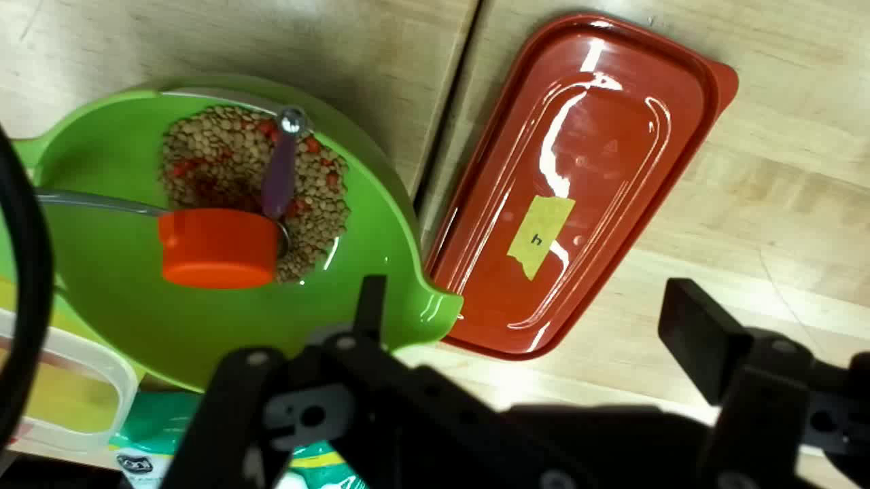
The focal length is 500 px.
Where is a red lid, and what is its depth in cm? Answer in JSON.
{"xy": [614, 100], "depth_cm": 27.0}
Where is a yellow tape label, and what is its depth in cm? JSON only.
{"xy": [548, 212], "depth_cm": 31.2}
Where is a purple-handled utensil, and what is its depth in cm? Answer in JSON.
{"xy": [279, 178], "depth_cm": 24.6}
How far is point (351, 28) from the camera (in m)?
0.260
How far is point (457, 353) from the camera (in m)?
0.394
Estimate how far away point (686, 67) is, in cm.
26.1
